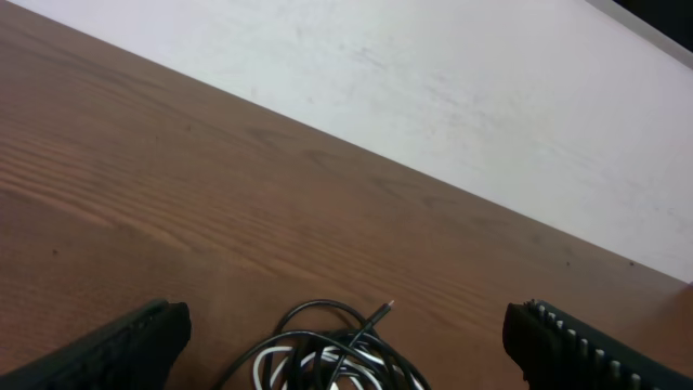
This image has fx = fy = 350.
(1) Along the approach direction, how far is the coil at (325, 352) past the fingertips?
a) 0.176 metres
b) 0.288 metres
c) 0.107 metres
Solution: c)
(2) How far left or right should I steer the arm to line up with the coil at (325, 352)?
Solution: left: 0.017 metres
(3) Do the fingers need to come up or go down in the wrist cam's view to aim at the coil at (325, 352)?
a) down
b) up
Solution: a)
